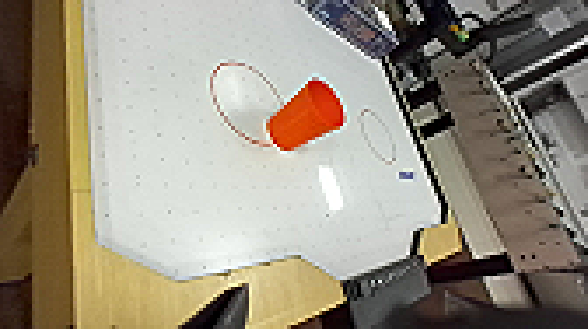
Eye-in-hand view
The overall length of the orange cup seen at column 309, row 117 works out to 107 mm.
For the orange cup seen at column 309, row 117, the width is 53 mm.
The estimated depth of the orange cup seen at column 309, row 117 from the camera is 388 mm.
